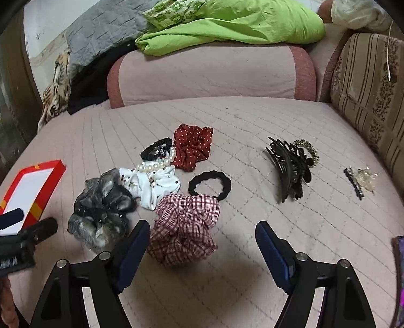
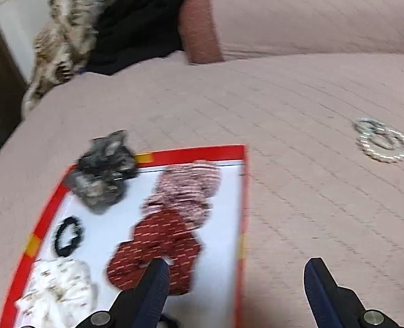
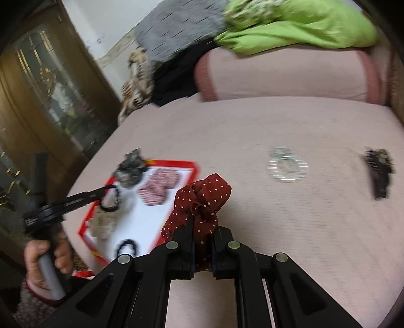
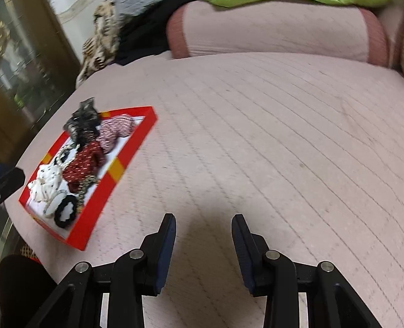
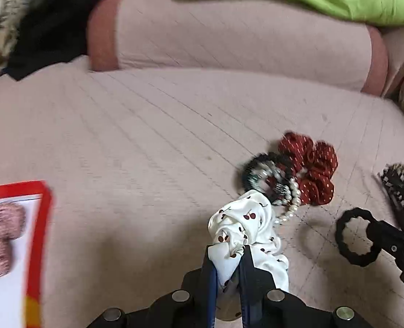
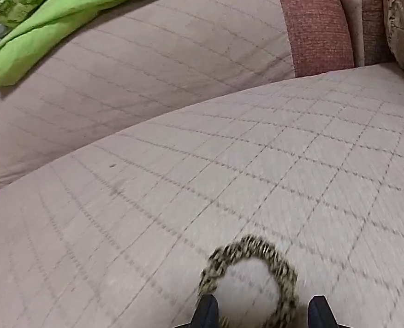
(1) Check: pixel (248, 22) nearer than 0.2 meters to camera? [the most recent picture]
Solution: no
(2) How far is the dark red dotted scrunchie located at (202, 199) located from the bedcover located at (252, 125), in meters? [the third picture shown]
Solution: They're about 0.310 meters apart.
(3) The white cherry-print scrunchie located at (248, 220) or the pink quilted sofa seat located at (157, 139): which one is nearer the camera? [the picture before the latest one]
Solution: the white cherry-print scrunchie
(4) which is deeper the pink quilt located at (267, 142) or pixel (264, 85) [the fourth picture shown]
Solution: That would be pixel (264, 85).
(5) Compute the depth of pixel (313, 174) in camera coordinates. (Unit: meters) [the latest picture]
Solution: 0.191 meters.
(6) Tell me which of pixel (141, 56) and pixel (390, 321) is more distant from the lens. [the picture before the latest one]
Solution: Pixel (141, 56), it's more distant.
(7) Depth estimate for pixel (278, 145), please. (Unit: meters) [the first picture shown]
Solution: It's 0.222 meters away.
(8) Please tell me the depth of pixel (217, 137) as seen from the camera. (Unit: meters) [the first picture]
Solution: Around 0.308 meters.
